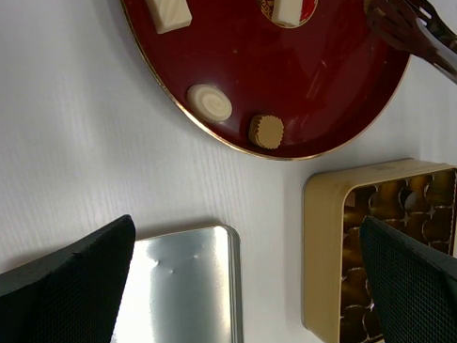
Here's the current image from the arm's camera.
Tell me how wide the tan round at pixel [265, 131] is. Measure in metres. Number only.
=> 0.031
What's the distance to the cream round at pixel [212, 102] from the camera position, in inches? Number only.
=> 11.5
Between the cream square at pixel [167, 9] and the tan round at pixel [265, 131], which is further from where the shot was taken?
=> tan round
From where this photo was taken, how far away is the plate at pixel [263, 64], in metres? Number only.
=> 0.322
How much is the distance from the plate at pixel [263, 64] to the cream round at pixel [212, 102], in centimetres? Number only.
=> 6.5
